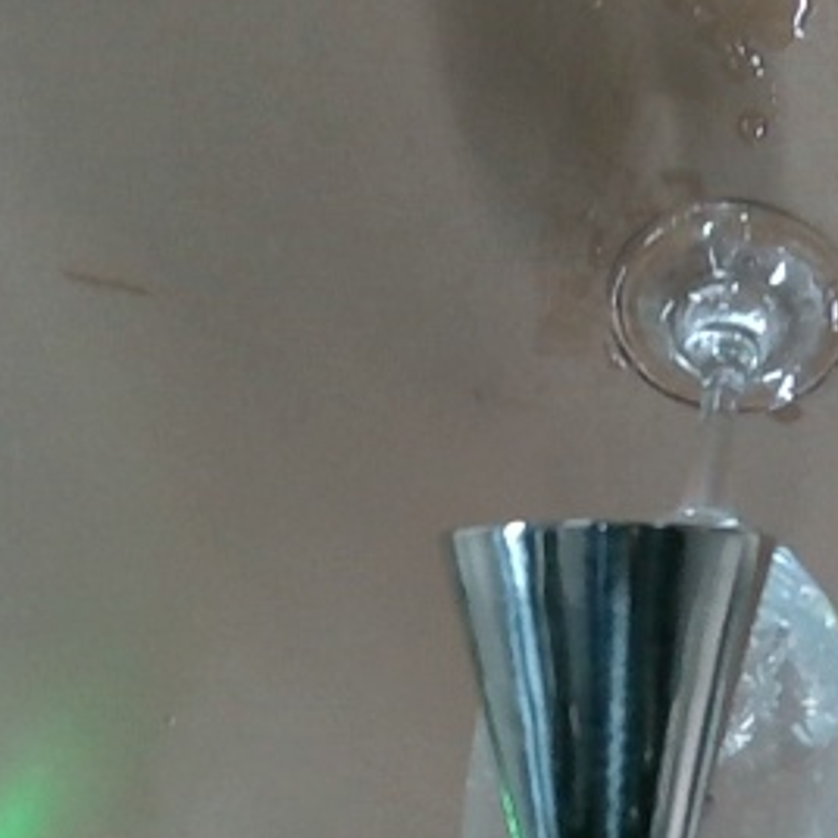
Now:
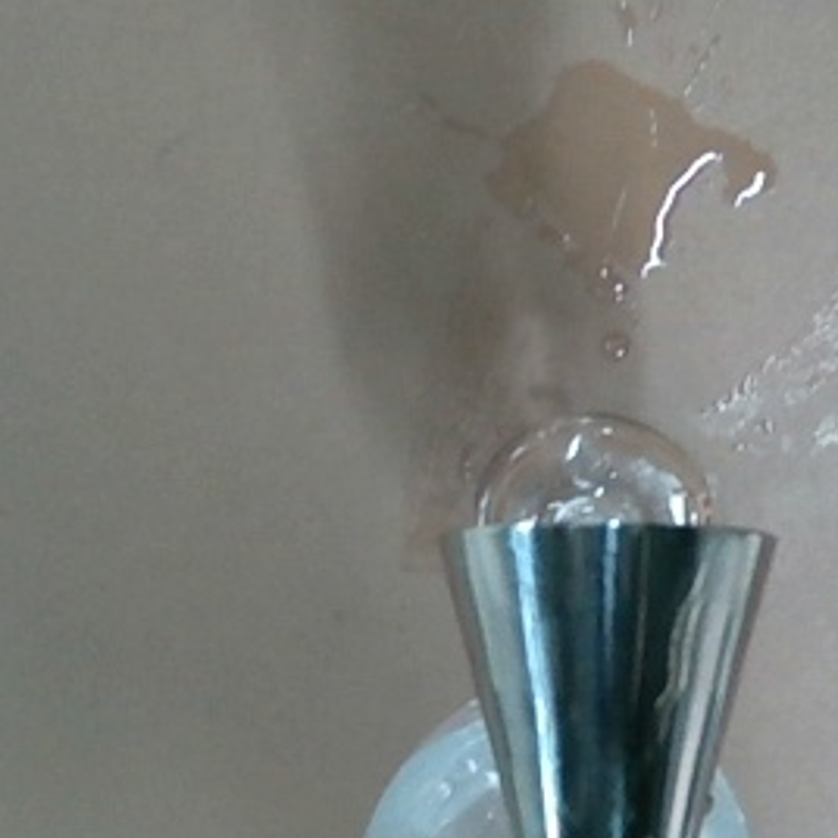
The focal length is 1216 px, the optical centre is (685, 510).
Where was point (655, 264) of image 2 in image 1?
[795, 36]
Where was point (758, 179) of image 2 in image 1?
out of view
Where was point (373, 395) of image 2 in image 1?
[499, 180]
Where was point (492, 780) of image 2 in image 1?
hidden
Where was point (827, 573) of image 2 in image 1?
out of view
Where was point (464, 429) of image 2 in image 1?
[594, 215]
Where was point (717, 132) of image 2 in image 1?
out of view
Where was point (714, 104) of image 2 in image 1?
out of view
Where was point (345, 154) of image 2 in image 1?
out of view
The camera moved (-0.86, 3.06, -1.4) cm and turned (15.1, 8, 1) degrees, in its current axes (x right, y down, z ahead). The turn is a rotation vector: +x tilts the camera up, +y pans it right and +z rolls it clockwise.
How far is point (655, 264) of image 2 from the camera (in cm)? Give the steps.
In image 1: (795, 36)
Lens distortion: small
Corrected for the turn = (795, 36) rotated by (-15.1, -8, -1) degrees = (617, 379)
Disparity in y = 379 - 264 = 115 px
Pixels from centre = 379 - 510 = -131 px
Depth = (focal length * move down - pixels from centre * move ahead) / disparity = (1216 * 3.06 - (-131) * (-1.4)) / 115 = (3720.96 - 183.4) / 115 = 3537.56 / 115 = 30.8 cm
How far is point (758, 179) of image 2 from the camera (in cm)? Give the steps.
In image 1: out of view, so can't triangulate
Depth: about 30.5 cm
